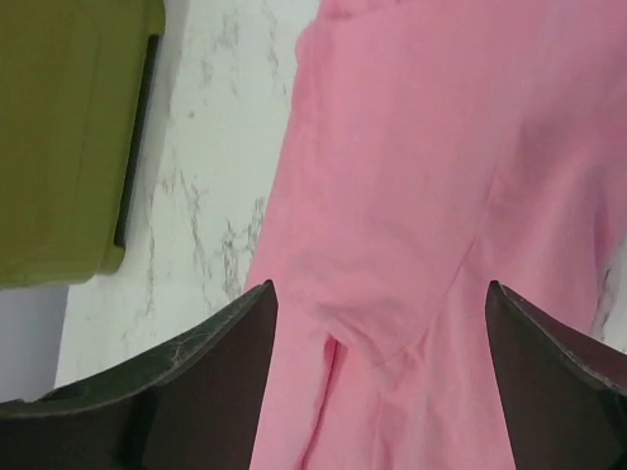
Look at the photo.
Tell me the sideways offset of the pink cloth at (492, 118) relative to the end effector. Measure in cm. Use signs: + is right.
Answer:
5.4
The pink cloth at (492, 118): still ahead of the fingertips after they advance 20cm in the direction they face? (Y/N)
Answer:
N
